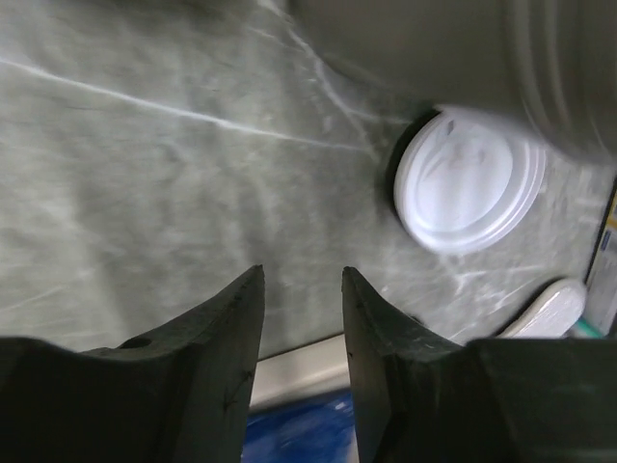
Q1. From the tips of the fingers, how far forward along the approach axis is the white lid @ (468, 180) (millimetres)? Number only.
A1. 92

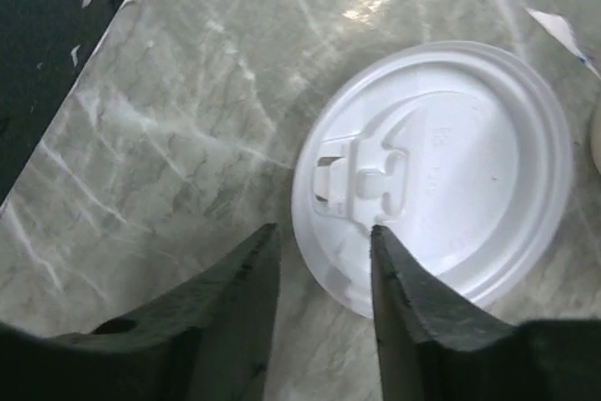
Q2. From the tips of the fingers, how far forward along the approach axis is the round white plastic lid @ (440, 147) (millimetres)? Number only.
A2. 35

